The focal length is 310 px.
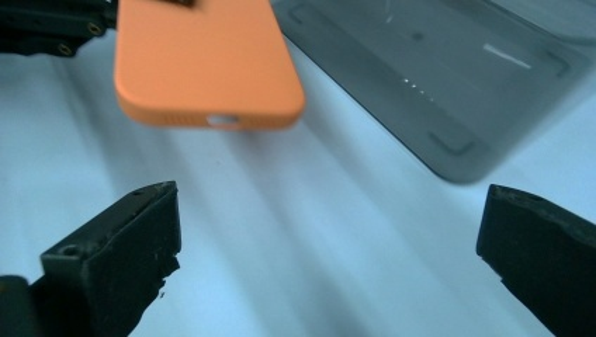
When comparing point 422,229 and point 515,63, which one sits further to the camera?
point 515,63

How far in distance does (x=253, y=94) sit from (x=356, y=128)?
0.095m

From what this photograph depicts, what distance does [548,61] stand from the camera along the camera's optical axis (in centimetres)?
22.0

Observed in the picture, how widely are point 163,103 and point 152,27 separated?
4.2cm

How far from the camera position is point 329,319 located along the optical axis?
0.147 m

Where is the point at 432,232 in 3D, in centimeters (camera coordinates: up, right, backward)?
(-3.5, 7.3, -16.4)

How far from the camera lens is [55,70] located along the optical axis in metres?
0.250

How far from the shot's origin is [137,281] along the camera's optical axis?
0.067 metres

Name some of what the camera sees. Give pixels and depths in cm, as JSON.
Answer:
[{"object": "walls", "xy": [435, 77], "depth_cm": 21.8}]

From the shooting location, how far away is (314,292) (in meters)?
0.153

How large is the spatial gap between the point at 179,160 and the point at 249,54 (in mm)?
95

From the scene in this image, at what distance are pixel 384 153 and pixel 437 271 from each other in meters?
0.073

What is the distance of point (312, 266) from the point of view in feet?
0.524

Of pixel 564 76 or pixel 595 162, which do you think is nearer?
pixel 595 162

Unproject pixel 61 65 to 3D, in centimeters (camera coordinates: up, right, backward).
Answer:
(8.6, -19.8, -25.3)

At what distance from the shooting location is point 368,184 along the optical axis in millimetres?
181

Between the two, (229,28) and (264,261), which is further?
(264,261)

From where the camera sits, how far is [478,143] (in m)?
0.189
